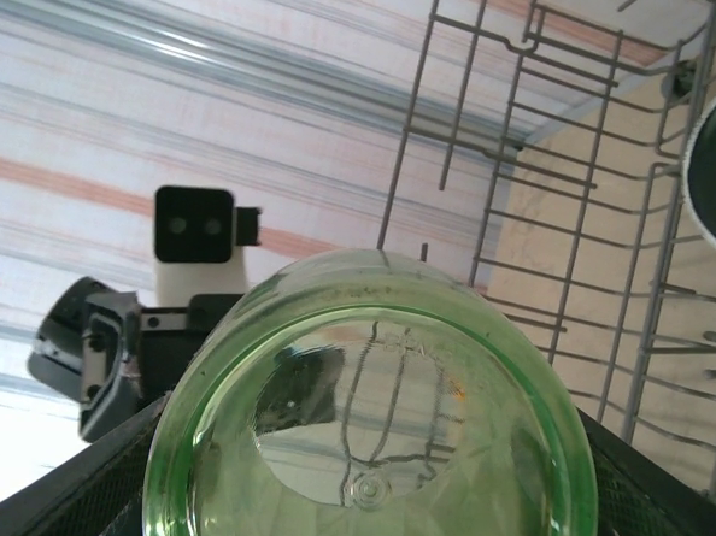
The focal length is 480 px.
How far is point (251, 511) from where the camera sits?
80mm

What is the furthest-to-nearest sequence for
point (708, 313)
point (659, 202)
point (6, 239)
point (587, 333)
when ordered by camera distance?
1. point (6, 239)
2. point (587, 333)
3. point (659, 202)
4. point (708, 313)

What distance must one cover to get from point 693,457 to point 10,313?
81.9cm

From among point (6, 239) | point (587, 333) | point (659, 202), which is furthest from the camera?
point (6, 239)

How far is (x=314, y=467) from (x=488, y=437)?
0.031 metres

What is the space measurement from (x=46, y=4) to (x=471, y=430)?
86.5 cm

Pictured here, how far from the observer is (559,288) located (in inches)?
21.03

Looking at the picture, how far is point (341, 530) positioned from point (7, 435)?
31.62 inches

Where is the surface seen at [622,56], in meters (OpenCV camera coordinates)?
(0.286, -0.230, 0.509)

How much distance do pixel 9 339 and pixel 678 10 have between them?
0.899 m

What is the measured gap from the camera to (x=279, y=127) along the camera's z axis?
745 mm

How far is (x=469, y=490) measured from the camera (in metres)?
0.082

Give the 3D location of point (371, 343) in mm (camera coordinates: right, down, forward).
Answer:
(2, 13, 84)

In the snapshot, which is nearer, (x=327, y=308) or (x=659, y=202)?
(x=327, y=308)

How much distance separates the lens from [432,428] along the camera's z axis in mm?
85

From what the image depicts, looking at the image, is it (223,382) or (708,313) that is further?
(708,313)

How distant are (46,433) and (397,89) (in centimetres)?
72.9

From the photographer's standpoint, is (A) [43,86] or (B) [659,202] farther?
(A) [43,86]

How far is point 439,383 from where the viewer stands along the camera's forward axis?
8.5 cm

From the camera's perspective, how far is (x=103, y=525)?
0.234ft

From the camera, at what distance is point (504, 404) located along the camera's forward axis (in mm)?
82

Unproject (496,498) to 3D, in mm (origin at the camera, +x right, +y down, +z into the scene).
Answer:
(24, 39, 81)

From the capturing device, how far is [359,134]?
764mm
